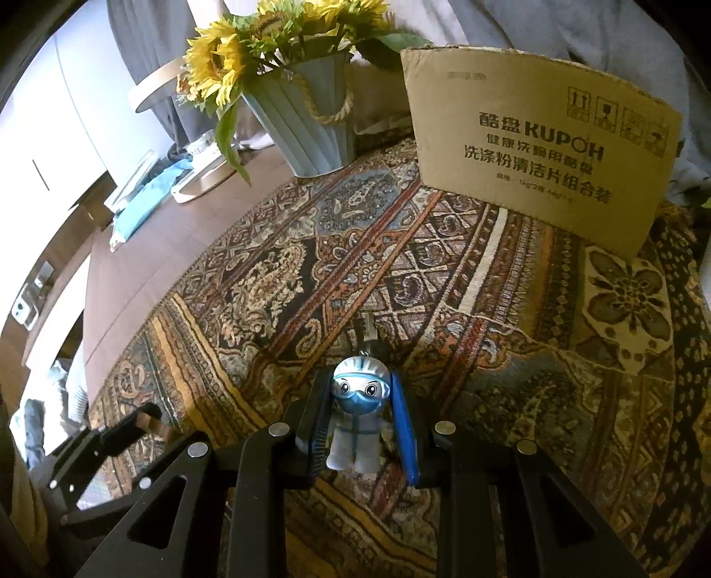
Input: Report the depth value at the small white figurine @ 358,433.
[A] 0.101m
[B] 0.152m
Output: [A] 0.101m
Input: How far off is the open cardboard box @ 533,147 from whoever took this picture?
[A] 0.264m
[B] 0.459m
[C] 0.152m
[D] 0.087m
Output: [C] 0.152m
Input: What is the true 3D distance from the small white figurine @ 358,433 to the open cardboard box @ 533,147?
[A] 0.378m
[B] 0.642m
[C] 0.223m
[D] 0.132m
Output: [C] 0.223m
Input: I want to know how far the spot at 393,337 is from the camera.
[A] 0.314m
[B] 0.584m
[C] 0.091m
[D] 0.169m
Output: [D] 0.169m
